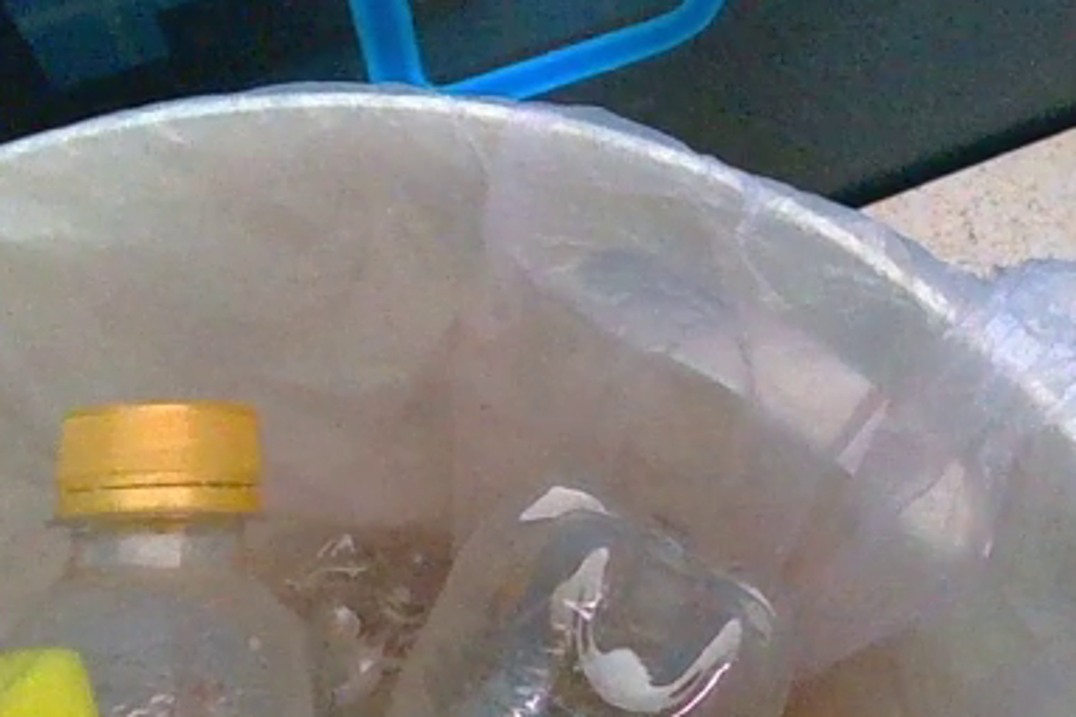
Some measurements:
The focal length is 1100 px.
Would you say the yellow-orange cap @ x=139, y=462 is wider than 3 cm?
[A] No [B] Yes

[A]

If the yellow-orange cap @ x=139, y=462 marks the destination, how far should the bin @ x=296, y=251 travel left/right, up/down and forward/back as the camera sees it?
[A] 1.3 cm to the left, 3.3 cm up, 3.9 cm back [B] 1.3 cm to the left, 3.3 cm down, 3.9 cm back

[B]

